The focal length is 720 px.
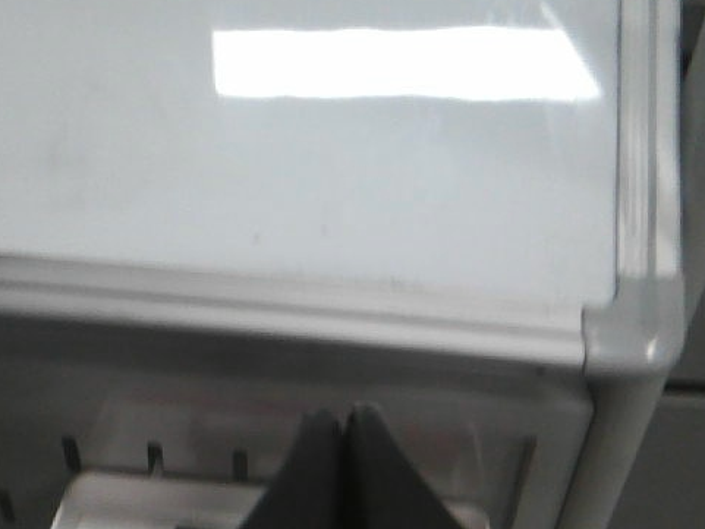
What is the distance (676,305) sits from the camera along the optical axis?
23.1cm

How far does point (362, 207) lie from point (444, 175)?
3.0 cm

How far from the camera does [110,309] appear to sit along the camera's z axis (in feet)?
0.746

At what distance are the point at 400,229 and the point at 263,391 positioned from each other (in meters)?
0.108

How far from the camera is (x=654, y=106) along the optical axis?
24.3 centimetres

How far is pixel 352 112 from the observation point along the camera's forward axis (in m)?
0.247

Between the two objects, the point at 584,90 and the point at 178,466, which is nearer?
the point at 584,90

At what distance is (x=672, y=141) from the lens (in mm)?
241

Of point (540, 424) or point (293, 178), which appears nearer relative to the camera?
point (293, 178)

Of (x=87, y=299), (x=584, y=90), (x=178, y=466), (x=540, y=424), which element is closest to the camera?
(x=87, y=299)

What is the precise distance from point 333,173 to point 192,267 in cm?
5.6

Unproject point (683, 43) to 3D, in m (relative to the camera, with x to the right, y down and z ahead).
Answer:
(0.112, -0.075, 0.247)

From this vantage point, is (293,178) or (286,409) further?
(286,409)

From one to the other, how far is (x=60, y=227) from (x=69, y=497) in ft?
0.538

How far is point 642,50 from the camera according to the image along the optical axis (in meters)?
0.247

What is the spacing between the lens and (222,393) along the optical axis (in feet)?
1.002

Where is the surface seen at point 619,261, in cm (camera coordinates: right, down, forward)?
(8.7, -0.1, 23.5)

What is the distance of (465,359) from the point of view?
0.754ft

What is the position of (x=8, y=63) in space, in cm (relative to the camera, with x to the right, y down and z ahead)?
(-11.7, -6.8, 24.5)

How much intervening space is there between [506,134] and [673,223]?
0.202 ft

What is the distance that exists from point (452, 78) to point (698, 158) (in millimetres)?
85

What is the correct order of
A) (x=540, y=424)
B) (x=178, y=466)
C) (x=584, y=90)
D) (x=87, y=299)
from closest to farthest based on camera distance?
(x=87, y=299) < (x=584, y=90) < (x=540, y=424) < (x=178, y=466)

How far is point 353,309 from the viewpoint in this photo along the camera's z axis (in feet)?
0.754
